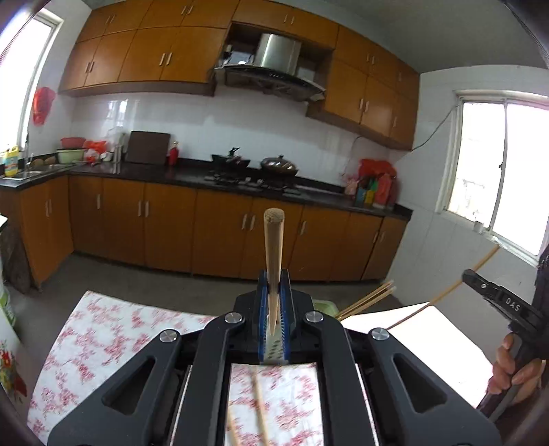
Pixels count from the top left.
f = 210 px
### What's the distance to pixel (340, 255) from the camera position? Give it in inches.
69.3 in

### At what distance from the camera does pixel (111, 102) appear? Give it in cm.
136.1 cm

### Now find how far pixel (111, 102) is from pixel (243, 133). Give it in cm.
144.0 cm

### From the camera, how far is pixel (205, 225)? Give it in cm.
141.2 cm

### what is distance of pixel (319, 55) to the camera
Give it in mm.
1486 mm

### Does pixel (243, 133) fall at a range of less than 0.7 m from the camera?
No

